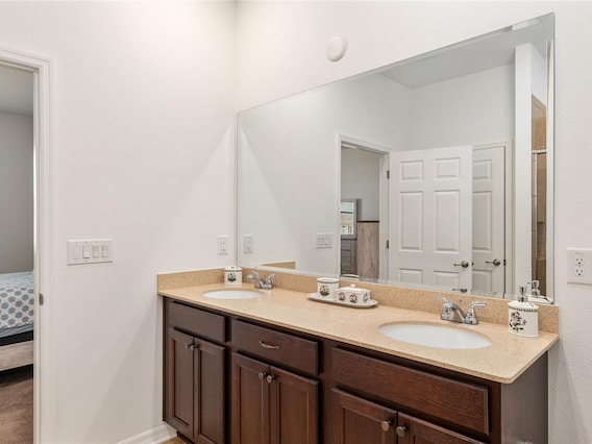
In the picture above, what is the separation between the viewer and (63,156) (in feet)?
6.25

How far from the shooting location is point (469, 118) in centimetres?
160

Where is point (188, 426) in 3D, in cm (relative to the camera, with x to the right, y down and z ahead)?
(-56, 107, 205)

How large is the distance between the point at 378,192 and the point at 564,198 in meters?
0.81

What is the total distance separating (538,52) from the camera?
1384mm

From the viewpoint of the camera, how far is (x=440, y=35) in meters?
1.63

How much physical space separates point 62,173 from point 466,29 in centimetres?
192

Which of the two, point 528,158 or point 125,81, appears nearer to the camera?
point 528,158

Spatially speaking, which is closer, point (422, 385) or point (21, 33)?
point (422, 385)

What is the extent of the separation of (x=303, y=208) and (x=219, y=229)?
59cm

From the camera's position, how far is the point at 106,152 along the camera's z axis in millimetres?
2051

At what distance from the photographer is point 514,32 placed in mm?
1435

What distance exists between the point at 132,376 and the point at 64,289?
61 centimetres

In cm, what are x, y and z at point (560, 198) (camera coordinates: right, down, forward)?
(92, -8, 133)

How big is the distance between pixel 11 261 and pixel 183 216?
385 centimetres

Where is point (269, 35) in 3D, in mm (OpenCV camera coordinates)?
(-161, -1139, 2389)

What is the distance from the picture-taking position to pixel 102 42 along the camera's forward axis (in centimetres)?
204

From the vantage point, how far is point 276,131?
245 cm

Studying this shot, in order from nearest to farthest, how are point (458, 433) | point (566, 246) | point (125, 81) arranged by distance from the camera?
point (458, 433), point (566, 246), point (125, 81)

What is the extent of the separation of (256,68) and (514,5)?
4.94 feet

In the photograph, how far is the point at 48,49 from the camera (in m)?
1.87

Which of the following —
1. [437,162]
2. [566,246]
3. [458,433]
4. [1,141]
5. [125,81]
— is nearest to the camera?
[458,433]

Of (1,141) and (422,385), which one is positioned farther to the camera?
(1,141)
